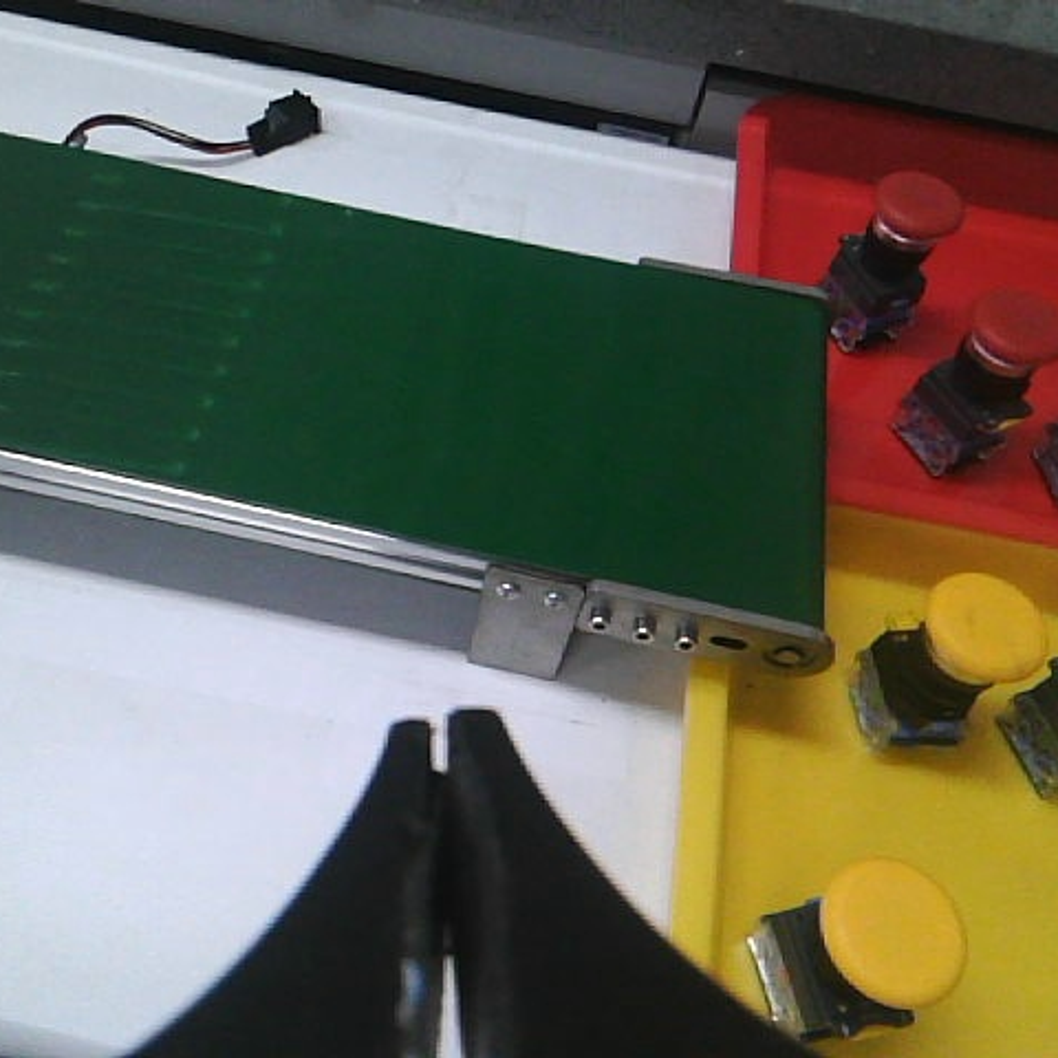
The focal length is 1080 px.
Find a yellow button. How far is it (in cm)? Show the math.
Position in the image: (891, 926)
Endpoints: (846, 979), (938, 887)
Size in pixels = √((938 − 846)² + (979 − 887)²) = 130 px
Actual size ≈ 3.6 cm
Depth = focal length × actual size ÷ size in pixels = 1080 × 3.6 ÷ 130 = 29.9 cm
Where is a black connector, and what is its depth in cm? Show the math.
Position in the image: (294, 120)
Endpoints: (250, 139), (315, 107)
Size in pixels = √((315 − 250)² + (139 − 107)²) = 72 px
Actual size ≈ 3.9 cm
Depth = focal length × actual size ÷ size in pixels = 1080 × 3.9 ÷ 72 = 58.5 cm
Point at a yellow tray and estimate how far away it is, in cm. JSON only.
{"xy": [787, 799], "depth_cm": 38.5}
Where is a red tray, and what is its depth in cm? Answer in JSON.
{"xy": [1056, 210], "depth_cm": 56.1}
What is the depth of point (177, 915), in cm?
35.1
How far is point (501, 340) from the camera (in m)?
0.404
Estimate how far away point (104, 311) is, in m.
0.397
